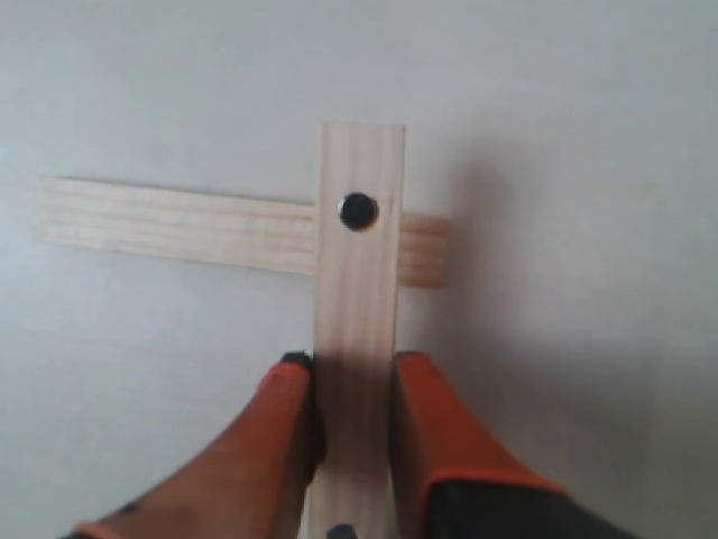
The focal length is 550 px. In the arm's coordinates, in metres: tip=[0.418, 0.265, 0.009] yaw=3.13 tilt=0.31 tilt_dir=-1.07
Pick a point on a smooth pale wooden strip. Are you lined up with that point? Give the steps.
Smooth pale wooden strip: pixel (362, 156)
Spot straight below the gripper: (355, 393)
Offset right in the picture ~ 0.002 m
Offset up in the picture ~ 0.050 m
Picture right, in the arm's axes = (cos(yaw), sin(yaw)) = (cos(3.13), sin(3.13)) = (-1.000, 0.012)
Picture up, in the arm's axes = (-sin(yaw), cos(yaw)) = (-0.012, -1.000)
Move = offset right * picture right + offset up * picture up = 0.002 * (-1.000, 0.012) + 0.050 * (-0.012, -1.000) = (-0.003, -0.050) m
Goal = tip + move = (0.418, 0.265) + (-0.003, -0.050) = (0.415, 0.215) m
Distance to move = sqrt((-0.003)**2 + (-0.050)**2) = 0.050 m
Lined up (within 0.02 m)? 0.050 >= 0.02, so no
